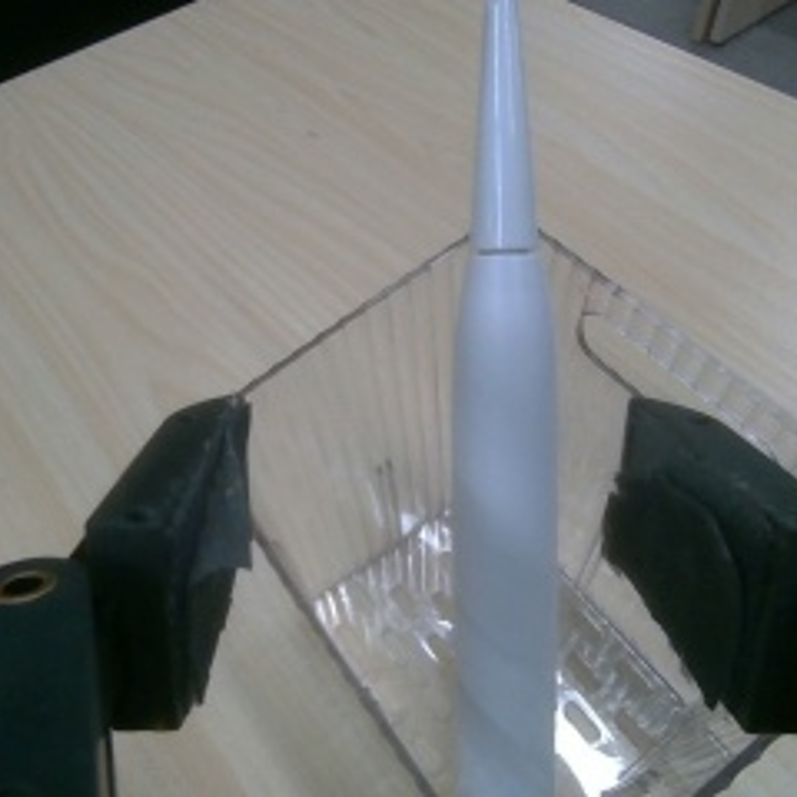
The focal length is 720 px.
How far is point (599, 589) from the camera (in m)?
0.223
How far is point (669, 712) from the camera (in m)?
0.208
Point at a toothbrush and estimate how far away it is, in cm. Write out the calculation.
Pixel: (503, 380)
Edges: (453, 398), (556, 398)
Size in the image = 556 - 453 = 103 px
Real size ≈ 2.2 cm
Depth = focal length · real size / size in the image = 720 · 2.2 / 103 = 15.4 cm
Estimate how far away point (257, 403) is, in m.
0.157
